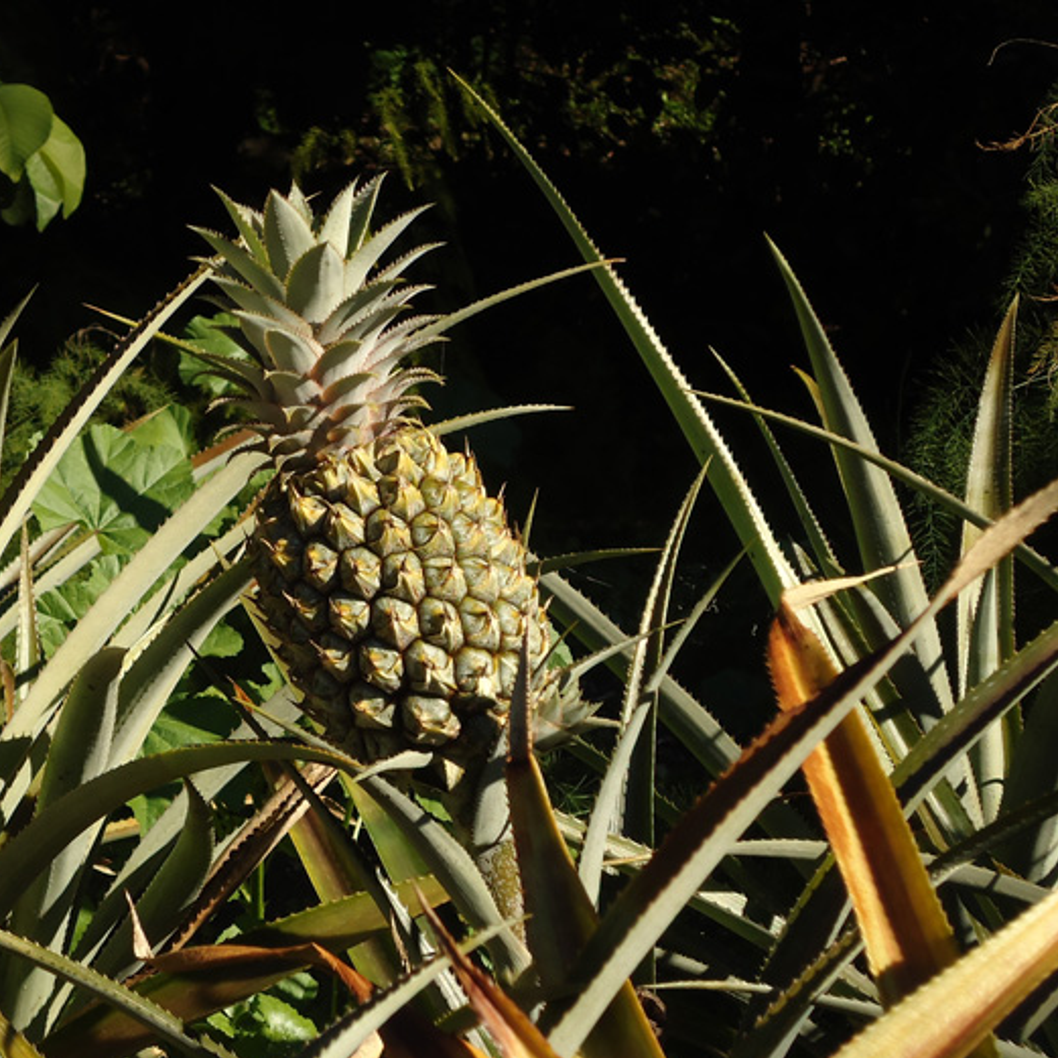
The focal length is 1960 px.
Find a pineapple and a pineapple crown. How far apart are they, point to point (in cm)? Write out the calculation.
Pineapple: at (366, 490), depth ≈ 90.5 cm
Pineapple crown: at (319, 321), depth ≈ 96.4 cm
Difference across the image ≈ 8.7 cm
Depth difference = 96.4 − 90.5 = 5.9 cm
Distance = √(difference across the image² + depth difference²) = √(8.7² + 5.9²) = 10.5 cm
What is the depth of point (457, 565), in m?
0.901
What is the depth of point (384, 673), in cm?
88.9
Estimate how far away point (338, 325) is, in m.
0.963
